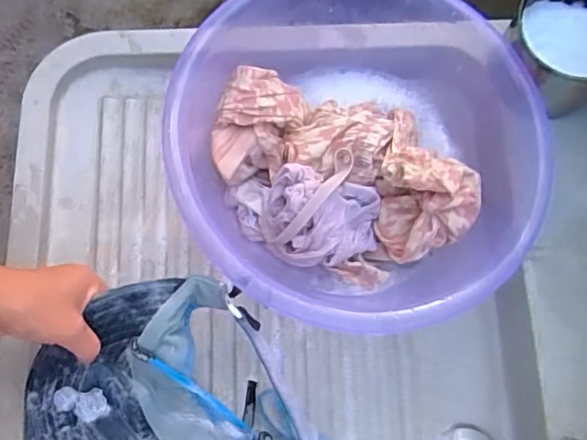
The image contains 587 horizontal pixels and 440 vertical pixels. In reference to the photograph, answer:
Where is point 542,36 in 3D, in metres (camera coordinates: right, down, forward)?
(0.230, -0.169, 0.569)

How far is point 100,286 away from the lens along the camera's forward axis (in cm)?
42.9

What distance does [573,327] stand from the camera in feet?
1.674

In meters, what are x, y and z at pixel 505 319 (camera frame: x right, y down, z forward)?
(0.199, 0.096, 0.552)

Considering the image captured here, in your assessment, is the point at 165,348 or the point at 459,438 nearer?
the point at 165,348

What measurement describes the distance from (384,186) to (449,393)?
206mm

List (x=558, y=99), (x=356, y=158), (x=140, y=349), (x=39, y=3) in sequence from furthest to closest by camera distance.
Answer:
1. (x=39, y=3)
2. (x=558, y=99)
3. (x=356, y=158)
4. (x=140, y=349)

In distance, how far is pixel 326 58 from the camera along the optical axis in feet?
1.953

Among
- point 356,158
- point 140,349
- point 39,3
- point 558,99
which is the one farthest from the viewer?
point 39,3

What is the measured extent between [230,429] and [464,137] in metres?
0.358

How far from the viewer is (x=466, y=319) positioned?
21.72 inches

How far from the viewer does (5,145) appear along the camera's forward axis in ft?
4.409

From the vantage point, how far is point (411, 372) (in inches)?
21.17

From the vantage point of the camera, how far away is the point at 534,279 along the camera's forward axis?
52.6 centimetres

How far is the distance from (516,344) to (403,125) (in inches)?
9.16

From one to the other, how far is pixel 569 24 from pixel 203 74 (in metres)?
0.340

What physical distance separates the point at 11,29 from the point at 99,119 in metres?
1.066

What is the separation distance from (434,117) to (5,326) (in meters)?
0.441

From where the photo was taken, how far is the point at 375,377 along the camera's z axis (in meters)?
0.531

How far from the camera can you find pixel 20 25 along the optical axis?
4.658 feet

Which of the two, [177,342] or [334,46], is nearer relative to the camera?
[177,342]

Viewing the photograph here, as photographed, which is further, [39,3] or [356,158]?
[39,3]

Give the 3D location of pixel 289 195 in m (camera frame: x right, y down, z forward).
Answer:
(-0.004, -0.019, 0.484)
